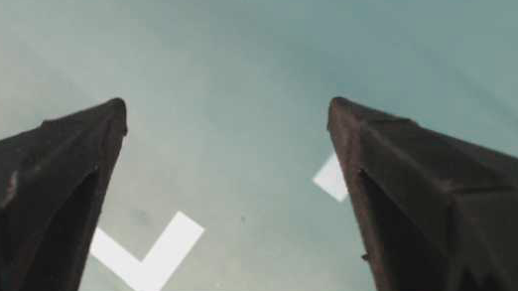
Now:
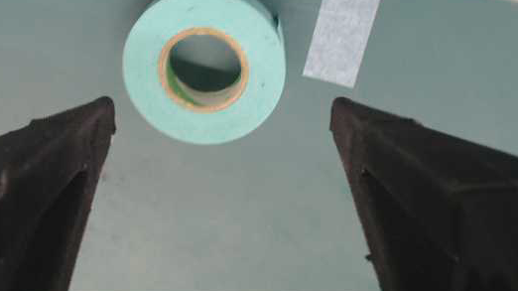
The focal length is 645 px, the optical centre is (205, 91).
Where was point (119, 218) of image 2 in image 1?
out of view
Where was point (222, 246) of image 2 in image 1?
[325, 0]
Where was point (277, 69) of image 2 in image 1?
out of view
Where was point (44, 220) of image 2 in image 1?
on the gripper
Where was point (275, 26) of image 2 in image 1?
out of view
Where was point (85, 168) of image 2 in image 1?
on the gripper
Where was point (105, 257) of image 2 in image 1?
out of view
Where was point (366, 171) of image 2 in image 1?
on the gripper
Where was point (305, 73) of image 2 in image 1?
out of view
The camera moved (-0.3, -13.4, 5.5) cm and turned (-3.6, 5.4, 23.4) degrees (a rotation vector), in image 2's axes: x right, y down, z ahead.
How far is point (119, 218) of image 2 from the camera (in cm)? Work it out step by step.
Same point in image 1: out of view, so can't triangulate
Depth: about 24.7 cm
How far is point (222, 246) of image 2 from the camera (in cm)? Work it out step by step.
Same point in image 1: (325, 0)
Lens distortion: small
With the camera's turn undone = (325, 0) rotated by (3.6, -5.4, -23.4) degrees = (212, -68)
Shift in y = -68 - 246 = -314 px
Pixels from centre = -68 - 91 = -159 px
Depth = (focal length * move down - pixels from centre * move ahead) / shift = (645 * (-13.4) - (-159) * 5.5) / (-314) = (-8643 - (-874.5)) / (-314) = -7768.5 / (-314) = 24.7 cm
